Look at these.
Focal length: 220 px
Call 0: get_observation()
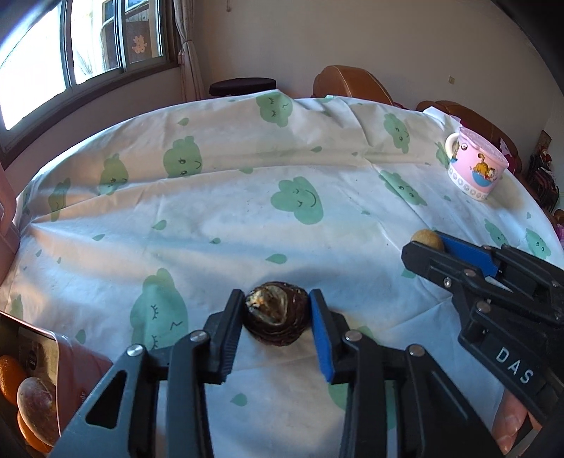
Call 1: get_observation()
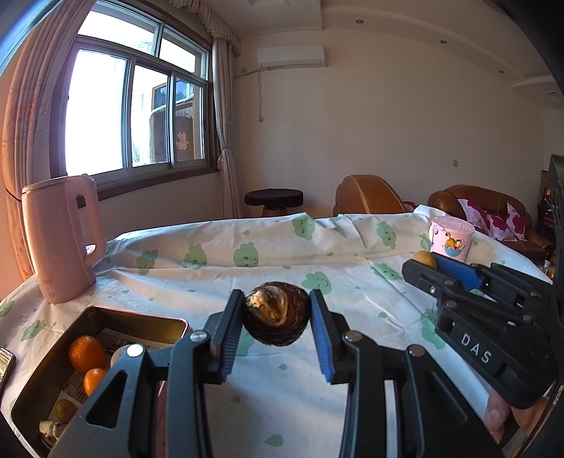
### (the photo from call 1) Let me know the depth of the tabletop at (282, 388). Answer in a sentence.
That's 15.7 centimetres.

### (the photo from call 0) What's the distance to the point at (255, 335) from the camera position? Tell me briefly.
Depth: 10.5 centimetres.

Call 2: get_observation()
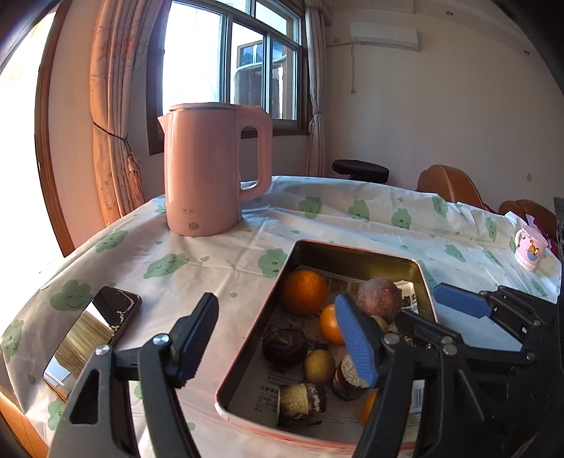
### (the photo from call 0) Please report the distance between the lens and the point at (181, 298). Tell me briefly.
Around 12.2 centimetres.

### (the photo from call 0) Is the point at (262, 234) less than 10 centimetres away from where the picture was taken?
nope

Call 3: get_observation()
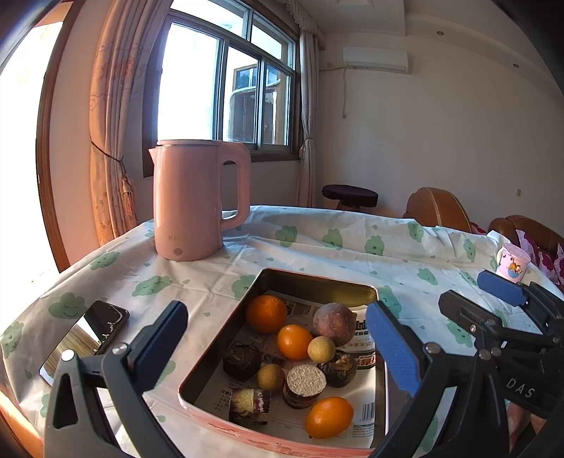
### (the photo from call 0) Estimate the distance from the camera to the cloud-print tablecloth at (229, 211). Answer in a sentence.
The camera is 17.7 centimetres from the cloud-print tablecloth at (229, 211).

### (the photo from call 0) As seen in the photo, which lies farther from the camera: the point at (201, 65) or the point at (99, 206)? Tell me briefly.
The point at (201, 65), I'd say.

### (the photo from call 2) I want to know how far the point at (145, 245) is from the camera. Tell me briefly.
About 30.3 centimetres.

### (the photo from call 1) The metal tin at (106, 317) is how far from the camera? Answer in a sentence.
That's 18.3 centimetres.

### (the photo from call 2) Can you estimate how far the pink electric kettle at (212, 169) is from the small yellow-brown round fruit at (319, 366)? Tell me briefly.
Roughly 29.5 centimetres in a straight line.

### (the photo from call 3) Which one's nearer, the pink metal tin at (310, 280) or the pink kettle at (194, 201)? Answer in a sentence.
The pink metal tin is nearer the lens.

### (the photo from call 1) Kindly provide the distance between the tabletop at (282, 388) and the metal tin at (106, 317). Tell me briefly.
Straight line: 21.1 centimetres.

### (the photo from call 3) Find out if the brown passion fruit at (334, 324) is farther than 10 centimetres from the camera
yep

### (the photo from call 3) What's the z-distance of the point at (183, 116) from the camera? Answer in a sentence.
Its depth is about 107.6 centimetres.

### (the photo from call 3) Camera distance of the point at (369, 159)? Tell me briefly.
Roughly 222.1 centimetres.

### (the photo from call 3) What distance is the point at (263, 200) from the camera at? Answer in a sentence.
The depth is 188.8 centimetres.

